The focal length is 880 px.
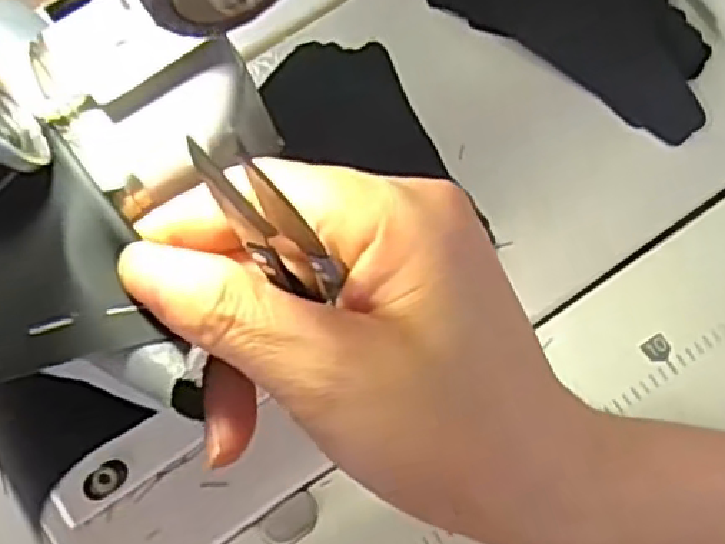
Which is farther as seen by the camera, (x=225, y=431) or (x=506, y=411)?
(x=225, y=431)

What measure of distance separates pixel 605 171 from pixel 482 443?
23.7 centimetres

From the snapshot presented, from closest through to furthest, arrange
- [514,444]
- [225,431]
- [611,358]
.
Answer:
1. [514,444]
2. [225,431]
3. [611,358]

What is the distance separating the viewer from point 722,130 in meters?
0.40

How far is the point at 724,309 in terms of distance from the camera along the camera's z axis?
377 millimetres

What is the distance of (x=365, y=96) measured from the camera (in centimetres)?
41.5

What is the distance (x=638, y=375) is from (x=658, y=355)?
0.043 feet

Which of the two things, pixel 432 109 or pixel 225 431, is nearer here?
pixel 225 431

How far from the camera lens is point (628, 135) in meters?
0.40

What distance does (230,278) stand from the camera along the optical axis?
20.6 cm

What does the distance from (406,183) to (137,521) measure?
0.24 m

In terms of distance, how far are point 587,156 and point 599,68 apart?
42 millimetres

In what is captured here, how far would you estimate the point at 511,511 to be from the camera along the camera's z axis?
20.0 centimetres

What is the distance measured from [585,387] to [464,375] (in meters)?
0.19

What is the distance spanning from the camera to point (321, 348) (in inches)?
7.75

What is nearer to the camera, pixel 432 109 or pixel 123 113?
pixel 123 113

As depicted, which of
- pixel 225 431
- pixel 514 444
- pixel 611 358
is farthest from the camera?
pixel 611 358

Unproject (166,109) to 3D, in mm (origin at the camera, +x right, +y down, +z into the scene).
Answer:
(-48, -40, 229)

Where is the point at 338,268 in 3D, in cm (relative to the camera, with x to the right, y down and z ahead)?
(-0.5, -0.1, 20.5)

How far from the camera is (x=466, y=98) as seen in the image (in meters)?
0.41

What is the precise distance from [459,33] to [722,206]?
5.81 inches

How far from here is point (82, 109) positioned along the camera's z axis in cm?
22.7

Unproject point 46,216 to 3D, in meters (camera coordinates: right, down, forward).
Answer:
(-0.075, -0.013, 0.222)
